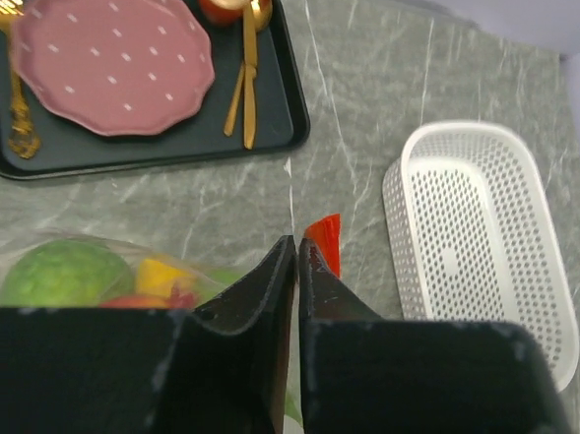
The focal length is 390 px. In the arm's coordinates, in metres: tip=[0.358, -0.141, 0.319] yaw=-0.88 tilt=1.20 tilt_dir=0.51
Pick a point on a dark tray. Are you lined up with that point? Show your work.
Dark tray: pixel (73, 151)
Going straight down, the gripper lands at: (195, 286)
Gap right in the picture ~ -0.137 m
Gap up in the picture ~ 0.133 m
Picture right, in the arm's axes = (cos(yaw), sin(yaw)) = (cos(-0.88), sin(-0.88)) = (0.637, -0.771)
Picture up, in the arm's axes = (-sin(yaw), cos(yaw)) = (0.771, 0.637)
Move = gap right * picture right + gap up * picture up = -0.137 * (0.637, -0.771) + 0.133 * (0.771, 0.637) = (0.015, 0.190) m
Goal = tip + move = (0.358, -0.141) + (0.015, 0.190) = (0.373, 0.049) m
Length of the move = sqrt(0.015**2 + 0.190**2) = 0.191 m
Lined up (within 0.02 m)? 0.191 >= 0.02, so no
